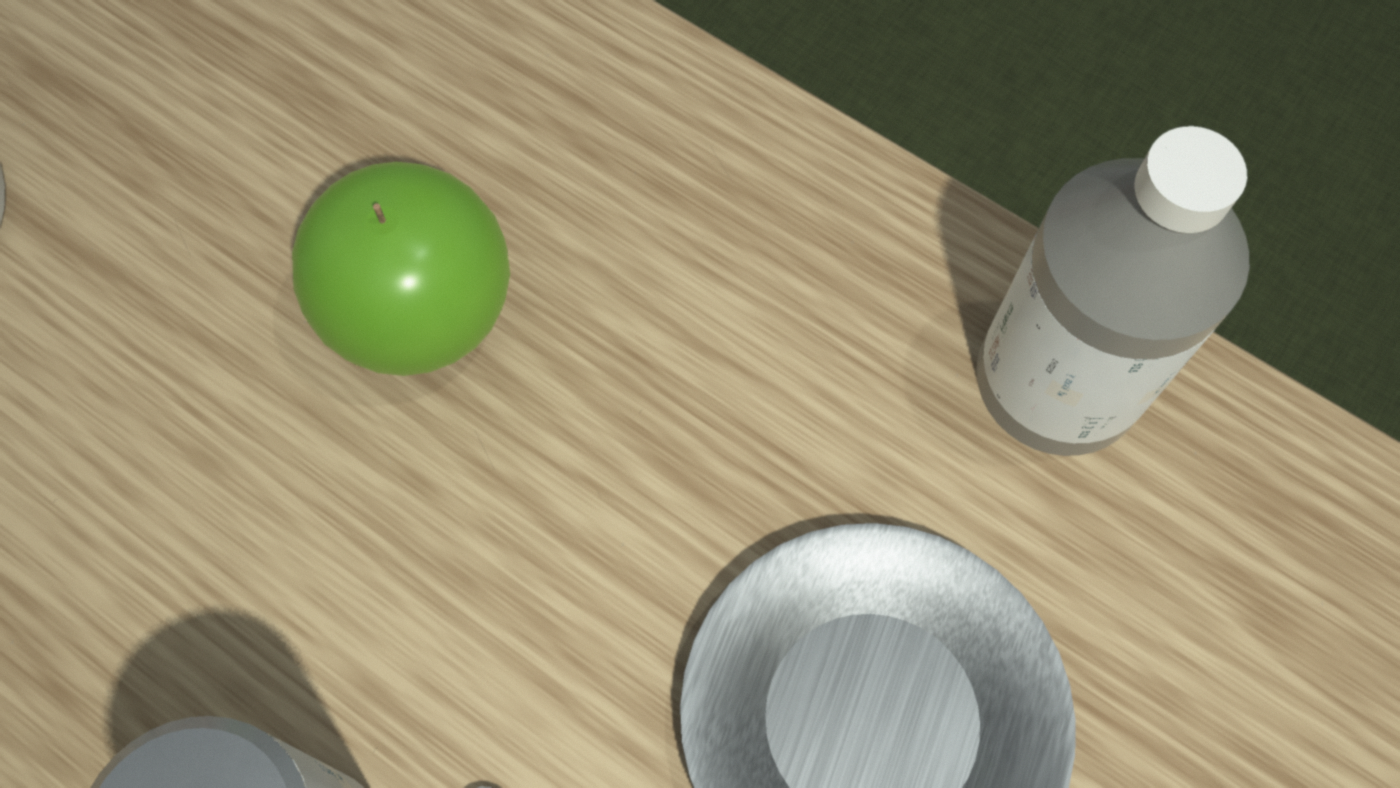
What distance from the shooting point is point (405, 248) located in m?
0.497

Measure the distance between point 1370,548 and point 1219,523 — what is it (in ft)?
0.194

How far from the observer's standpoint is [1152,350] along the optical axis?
0.453 meters

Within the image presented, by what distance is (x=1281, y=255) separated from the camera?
1642 millimetres

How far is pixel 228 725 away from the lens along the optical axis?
0.388 meters

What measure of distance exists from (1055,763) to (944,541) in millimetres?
89

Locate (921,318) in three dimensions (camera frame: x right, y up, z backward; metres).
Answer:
(0.093, 0.032, -0.572)

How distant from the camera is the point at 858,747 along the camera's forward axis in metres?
0.501

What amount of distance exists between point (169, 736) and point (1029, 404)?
1.057ft

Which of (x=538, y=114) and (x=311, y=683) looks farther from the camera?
(x=538, y=114)

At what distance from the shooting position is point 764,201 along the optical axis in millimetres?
593

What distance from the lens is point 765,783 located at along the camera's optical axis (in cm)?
49.2

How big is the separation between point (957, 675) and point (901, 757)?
3.8 cm

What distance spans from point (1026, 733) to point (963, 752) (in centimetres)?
2.4

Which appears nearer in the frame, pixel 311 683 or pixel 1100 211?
pixel 1100 211

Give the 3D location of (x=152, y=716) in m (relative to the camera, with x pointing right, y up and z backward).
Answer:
(-0.204, -0.120, -0.506)

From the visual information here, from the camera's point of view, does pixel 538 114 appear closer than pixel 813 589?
No

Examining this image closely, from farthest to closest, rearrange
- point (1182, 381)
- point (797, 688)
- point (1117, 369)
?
point (1182, 381) → point (797, 688) → point (1117, 369)

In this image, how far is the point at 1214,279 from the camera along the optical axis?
43.8 cm

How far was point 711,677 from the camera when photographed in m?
0.499

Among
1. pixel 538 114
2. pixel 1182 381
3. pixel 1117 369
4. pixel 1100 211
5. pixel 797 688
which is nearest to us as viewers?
pixel 1100 211

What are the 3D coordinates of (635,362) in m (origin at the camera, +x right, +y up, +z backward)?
(-0.027, 0.013, -0.563)

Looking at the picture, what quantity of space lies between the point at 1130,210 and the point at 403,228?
0.255 m
